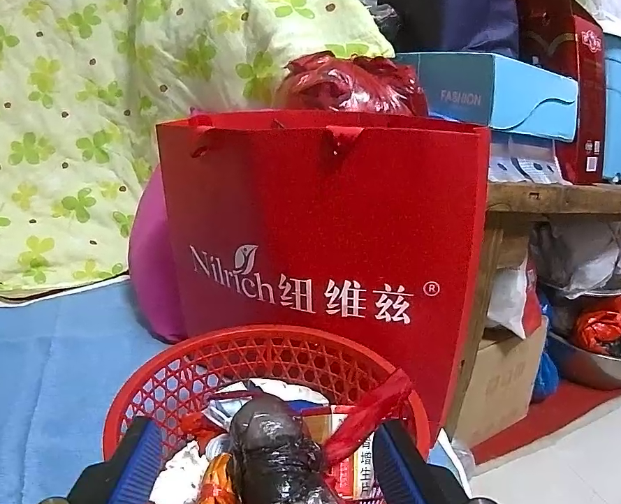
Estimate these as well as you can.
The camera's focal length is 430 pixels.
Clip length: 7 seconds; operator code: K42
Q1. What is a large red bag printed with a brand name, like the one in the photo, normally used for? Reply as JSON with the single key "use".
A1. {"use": "carrying items"}

Q2. Could you figure out which of the red bag @ <326, 209> and point <99, 245> is farther away? Use a full sentence.
A2. Comparing point <99, 245> and the red bag @ <326, 209>, the more distant object is point <99, 245>.

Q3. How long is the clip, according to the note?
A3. The clip is 7 seconds long.

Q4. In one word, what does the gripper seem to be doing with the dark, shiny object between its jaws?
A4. Grasping

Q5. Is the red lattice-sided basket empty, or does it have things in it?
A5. It has things in it

